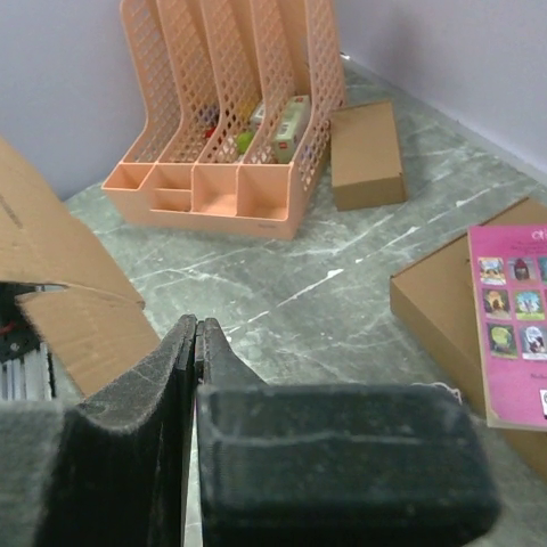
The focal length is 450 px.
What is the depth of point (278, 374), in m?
0.535
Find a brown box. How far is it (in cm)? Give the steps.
Position in the image: (368, 179)
Opposite edges: (330, 161), (399, 150)
Apparent span = sqrt((399 - 330)^2 + (161 - 150)^2) = 70 px
Real span: about 9.4 cm
Depth = focal length * real span / apparent span = 450 * 9.4 / 70 = 60.4 cm
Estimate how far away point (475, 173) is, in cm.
61.5
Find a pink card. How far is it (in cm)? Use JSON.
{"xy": [520, 262], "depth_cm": 40.8}
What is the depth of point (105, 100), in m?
0.879
